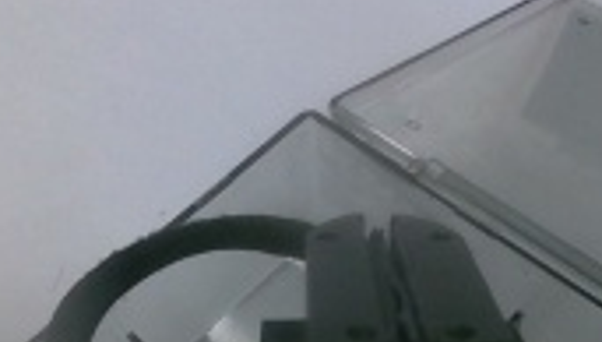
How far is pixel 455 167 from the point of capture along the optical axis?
0.210 meters

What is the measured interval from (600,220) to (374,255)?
0.116 meters

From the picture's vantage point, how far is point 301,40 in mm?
249

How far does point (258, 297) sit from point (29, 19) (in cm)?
14.2

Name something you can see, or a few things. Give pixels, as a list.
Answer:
- ring [72, 340]

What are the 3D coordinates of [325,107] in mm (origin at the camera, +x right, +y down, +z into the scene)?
(7, -18, 229)

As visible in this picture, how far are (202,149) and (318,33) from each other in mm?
57

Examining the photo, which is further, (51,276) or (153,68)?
(153,68)

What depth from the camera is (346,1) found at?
25.8cm

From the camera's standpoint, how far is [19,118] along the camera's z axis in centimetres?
23.9

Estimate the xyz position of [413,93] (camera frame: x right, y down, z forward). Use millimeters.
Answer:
(33, -22, 228)

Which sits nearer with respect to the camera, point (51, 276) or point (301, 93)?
point (51, 276)

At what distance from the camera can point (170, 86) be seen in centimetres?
24.1

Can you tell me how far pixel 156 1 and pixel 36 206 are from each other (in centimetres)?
8.8

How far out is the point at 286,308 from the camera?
187 mm

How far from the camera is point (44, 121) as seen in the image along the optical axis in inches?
9.34

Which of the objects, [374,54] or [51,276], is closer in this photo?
[51,276]

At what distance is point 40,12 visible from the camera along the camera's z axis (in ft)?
0.884
